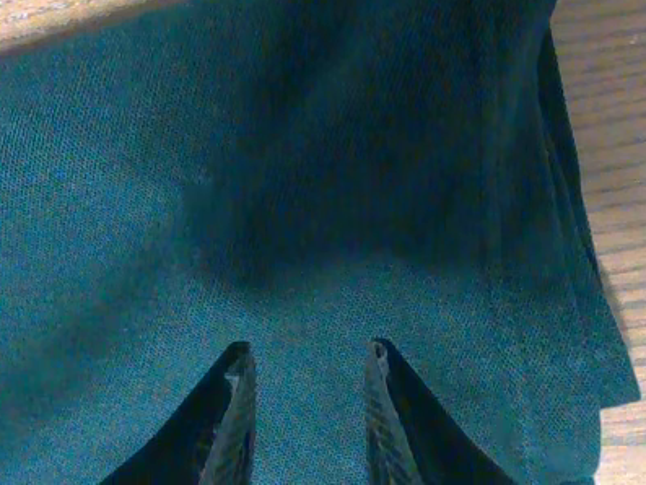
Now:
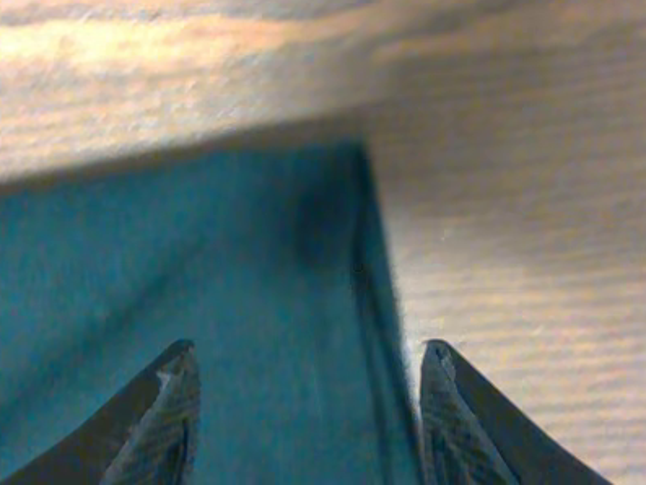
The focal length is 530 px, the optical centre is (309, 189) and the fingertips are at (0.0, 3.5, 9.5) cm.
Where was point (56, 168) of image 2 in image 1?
[109, 9]
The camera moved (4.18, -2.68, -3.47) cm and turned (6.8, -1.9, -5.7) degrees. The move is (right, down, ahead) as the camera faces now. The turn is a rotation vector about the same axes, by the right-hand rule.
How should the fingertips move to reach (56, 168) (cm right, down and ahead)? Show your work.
Same point in image 1: (109, 9)
Lens distortion: small
With the camera's turn undone = (109, 9) rotated by (-6.8, 1.9, 5.7) degrees = (150, 61)
Disparity in y = 61 − 168 = -107 px
Pixels from centre = 61 − 189 = -128 px
Depth = (focal length × move down − pixels from centre × move ahead) / disparity = (530 × (-2.68) − (-128) × (-3.47)) / (-107) = (-1420.4 − 444.16) / (-107) = -1864.56 / (-107) = 17.4 cm
Right of the camera = (x − centre x) × depth / focal length = (56 − 309) × 17.4 / 530 = -8.3 cm
Down from the camera = (y − centre y) × depth / focal length = (168 − 189) × 17.4 / 530 = -0.7 cm
Offset = (right, down, depth) − fingertips = (-8.3, -0.7, 17.4) − (0.0, 3.5, 9.5) = (-8.3, -4.2, 7.9) cm
Between the fingers? no
